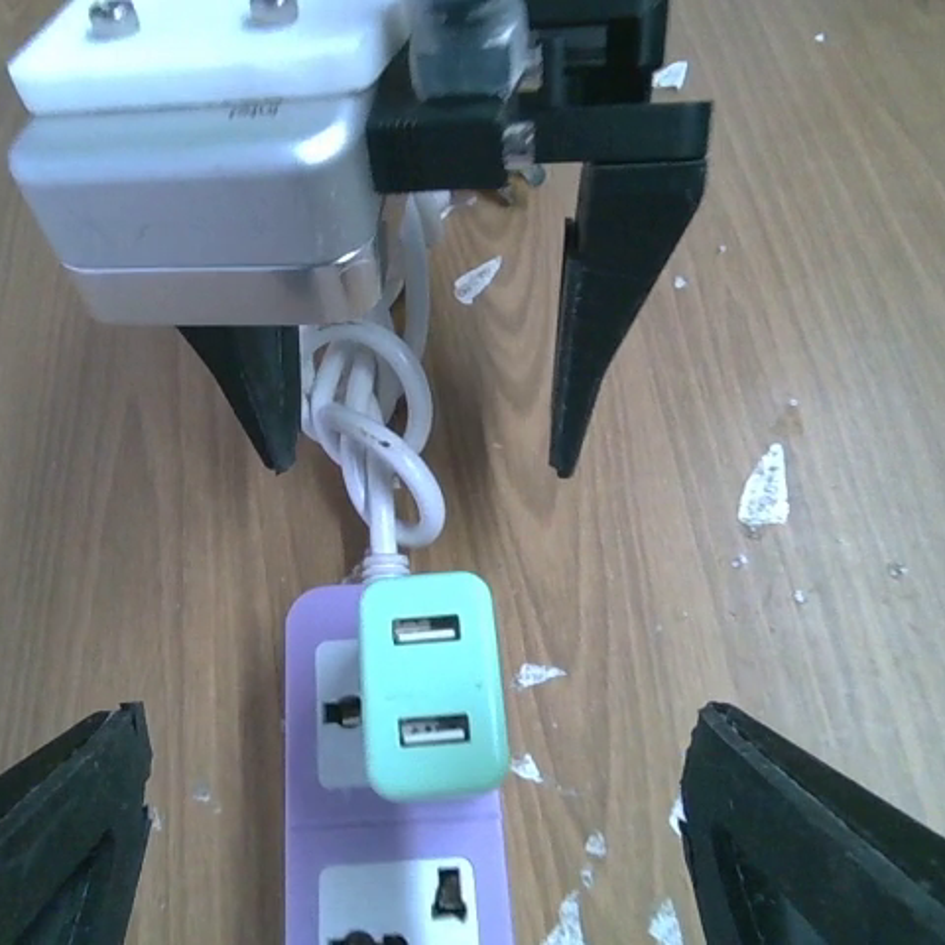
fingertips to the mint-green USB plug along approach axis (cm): 3.6
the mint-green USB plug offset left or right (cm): right: 0.4
